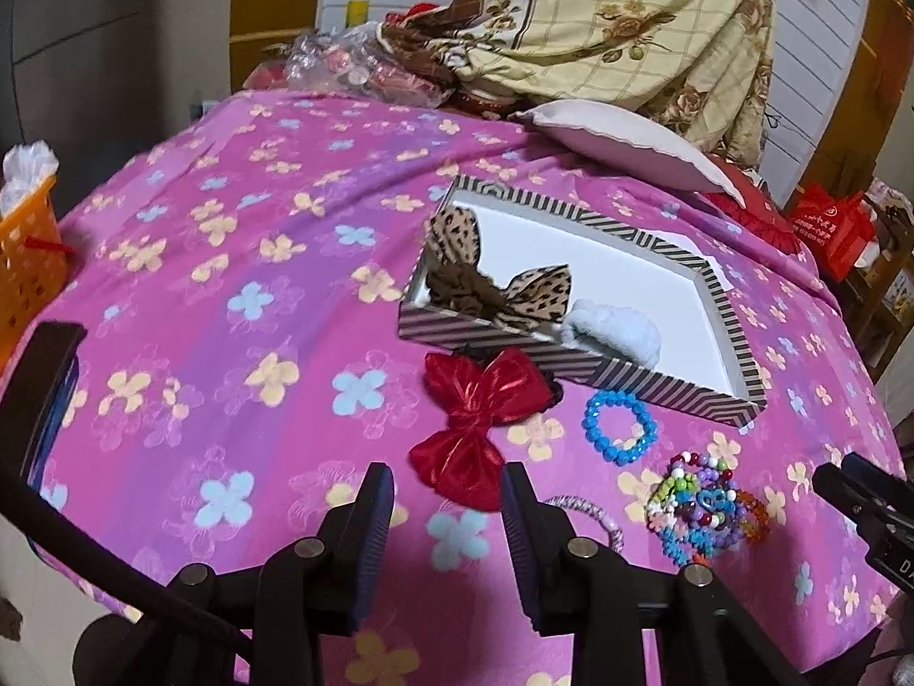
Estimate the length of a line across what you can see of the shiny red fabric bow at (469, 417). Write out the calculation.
Real span ≈ 10.1 cm
Edges: (432, 489), (505, 349)
Span in the image = √((505 − 432)² + (489 − 349)²) = 158 px
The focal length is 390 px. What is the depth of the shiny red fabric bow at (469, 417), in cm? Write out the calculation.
Depth = focal length × real span / span in the image = 390 × 10.1 / 158 = 24.9 cm
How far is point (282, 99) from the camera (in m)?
0.594
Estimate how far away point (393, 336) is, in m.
0.287
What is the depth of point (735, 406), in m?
0.267
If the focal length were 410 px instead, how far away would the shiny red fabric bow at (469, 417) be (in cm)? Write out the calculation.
Depth = focal length × real span / span in the image = 410 × 10.1 / 158 = 26.2 cm
